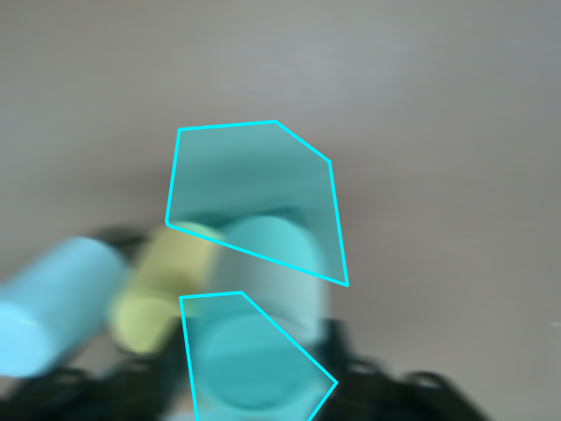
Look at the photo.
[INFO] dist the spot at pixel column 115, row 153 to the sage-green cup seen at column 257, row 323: 10.7 in
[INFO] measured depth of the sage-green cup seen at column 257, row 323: 5.2 in
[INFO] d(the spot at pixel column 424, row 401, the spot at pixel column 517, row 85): 13.6 in
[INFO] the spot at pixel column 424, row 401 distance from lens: 3.8 in
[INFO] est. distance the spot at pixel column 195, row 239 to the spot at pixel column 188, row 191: 4.2 in
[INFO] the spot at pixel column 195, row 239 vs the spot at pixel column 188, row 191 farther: the spot at pixel column 188, row 191
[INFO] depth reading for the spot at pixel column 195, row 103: 12.7 in
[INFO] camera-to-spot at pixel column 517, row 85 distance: 12.8 in
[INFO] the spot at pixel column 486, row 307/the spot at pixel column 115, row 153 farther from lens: the spot at pixel column 486, row 307
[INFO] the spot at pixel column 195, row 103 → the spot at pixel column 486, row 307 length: 15.4 in
